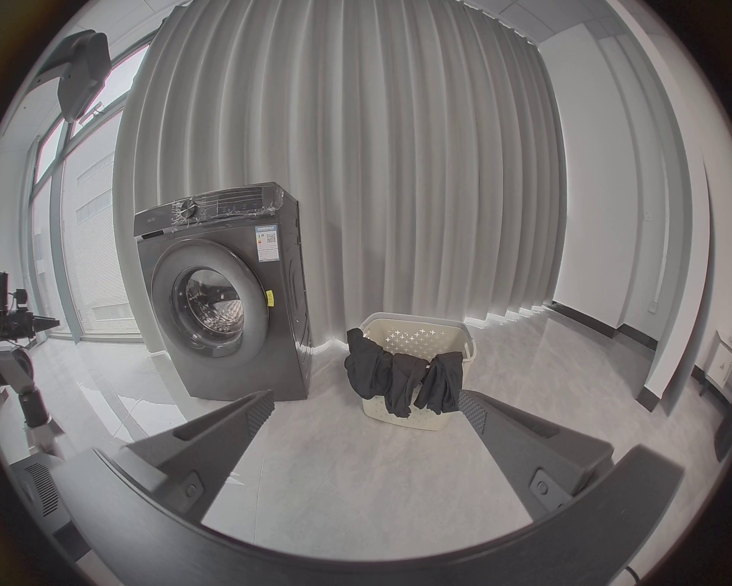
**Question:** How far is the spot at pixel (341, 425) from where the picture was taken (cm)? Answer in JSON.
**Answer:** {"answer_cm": 66.1}

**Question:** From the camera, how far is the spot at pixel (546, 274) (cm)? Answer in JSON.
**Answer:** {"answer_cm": 143.8}

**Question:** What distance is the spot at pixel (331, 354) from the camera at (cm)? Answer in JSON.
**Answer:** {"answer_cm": 110.6}

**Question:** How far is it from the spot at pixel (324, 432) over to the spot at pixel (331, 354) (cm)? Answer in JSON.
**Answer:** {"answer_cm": 50.5}

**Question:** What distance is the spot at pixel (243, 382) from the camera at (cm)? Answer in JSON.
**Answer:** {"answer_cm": 68.3}

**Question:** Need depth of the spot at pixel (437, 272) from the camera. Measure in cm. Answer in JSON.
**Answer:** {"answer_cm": 119.0}

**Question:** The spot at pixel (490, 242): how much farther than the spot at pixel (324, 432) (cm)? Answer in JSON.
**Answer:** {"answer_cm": 57.4}

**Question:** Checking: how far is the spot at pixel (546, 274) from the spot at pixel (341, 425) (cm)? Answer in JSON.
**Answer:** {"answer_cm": 203.4}

